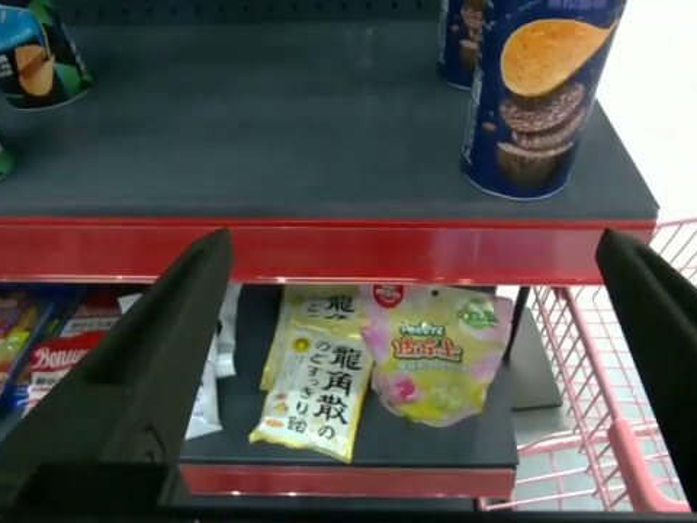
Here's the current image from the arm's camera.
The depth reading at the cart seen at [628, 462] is 0.365 m.
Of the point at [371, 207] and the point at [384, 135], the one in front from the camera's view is the point at [371, 207].
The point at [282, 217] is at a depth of 0.276 m.
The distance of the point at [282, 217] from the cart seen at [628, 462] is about 0.333 m.
